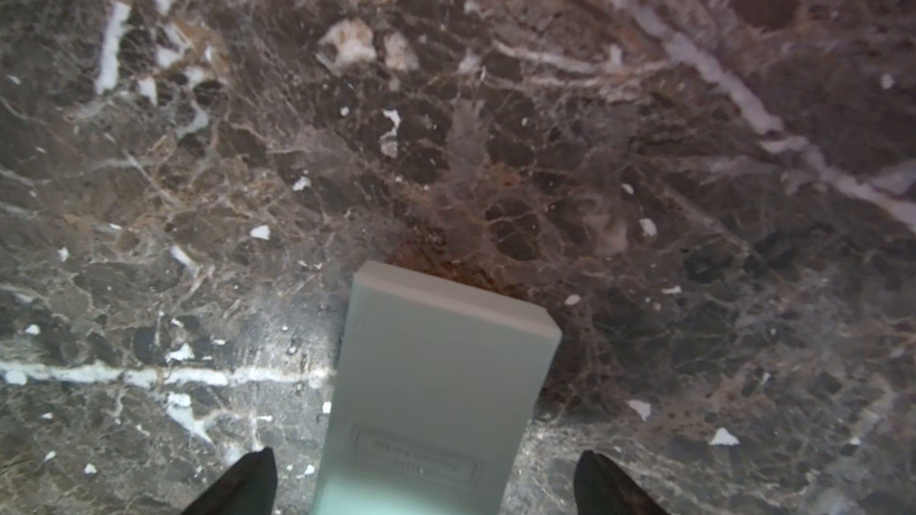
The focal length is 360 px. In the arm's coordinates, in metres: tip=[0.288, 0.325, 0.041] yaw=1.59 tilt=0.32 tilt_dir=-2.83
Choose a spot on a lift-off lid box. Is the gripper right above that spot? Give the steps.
Lift-off lid box: pixel (436, 387)
Going straight down, the gripper lands at: (424, 467)
Error right in the picture ≈ 0.002 m
Error up in the picture ≈ 0.023 m
Picture right, in the arm's axes = (cos(yaw), sin(yaw)) = (cos(1.59), sin(1.59)) = (-0.019, 1.000)
Picture up, in the arm's axes = (-sin(yaw), cos(yaw)) = (-1.000, -0.019)
Move = error right × picture right + error up × picture up = 0.002 × (-0.019, 1.000) + 0.023 × (-1.000, -0.019) = (-0.023, 0.002) m
New position = tip + move = (0.288, 0.325) + (-0.023, 0.002) = (0.265, 0.327) m
Length of the move = √((-0.023)² + 0.002²) = 0.023 m
Lined up (within 0.02 m)? 0.023 ≥ 0.02, so no
